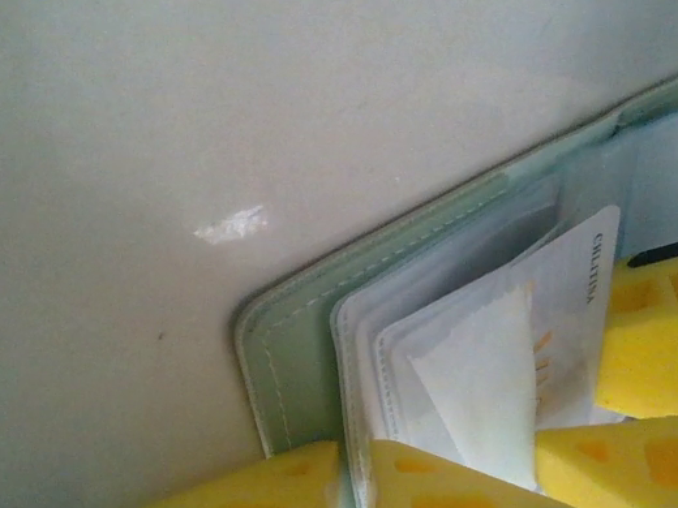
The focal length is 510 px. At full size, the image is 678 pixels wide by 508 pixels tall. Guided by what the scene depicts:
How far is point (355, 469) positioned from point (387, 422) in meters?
0.012

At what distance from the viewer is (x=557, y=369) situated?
0.122 meters

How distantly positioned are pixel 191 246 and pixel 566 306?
0.285 ft

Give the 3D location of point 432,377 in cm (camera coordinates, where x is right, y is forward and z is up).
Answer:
(1.7, 9.4, -2.3)

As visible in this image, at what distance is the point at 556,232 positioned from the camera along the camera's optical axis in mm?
114

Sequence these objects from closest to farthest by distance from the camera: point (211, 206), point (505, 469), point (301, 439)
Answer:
point (211, 206), point (301, 439), point (505, 469)

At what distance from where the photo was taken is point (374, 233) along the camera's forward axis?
8.2cm

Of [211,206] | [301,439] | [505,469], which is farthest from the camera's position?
[505,469]

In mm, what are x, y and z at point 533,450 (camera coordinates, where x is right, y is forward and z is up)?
(44, 112, -44)

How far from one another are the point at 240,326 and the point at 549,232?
0.074 m

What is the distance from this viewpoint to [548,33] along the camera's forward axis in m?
0.093

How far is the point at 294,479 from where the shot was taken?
7.3 cm

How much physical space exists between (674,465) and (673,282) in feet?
0.161

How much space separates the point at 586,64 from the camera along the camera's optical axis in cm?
10.6

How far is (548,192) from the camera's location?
10.9cm

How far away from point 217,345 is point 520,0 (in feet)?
0.240

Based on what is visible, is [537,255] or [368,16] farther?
[537,255]

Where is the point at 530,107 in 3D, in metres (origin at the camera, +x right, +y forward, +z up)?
(0.037, 0.099, 0.028)

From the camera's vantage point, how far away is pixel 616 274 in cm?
13.2

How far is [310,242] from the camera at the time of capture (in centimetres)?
7.5

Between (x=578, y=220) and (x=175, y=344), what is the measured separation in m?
0.097

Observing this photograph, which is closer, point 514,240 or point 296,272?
point 296,272
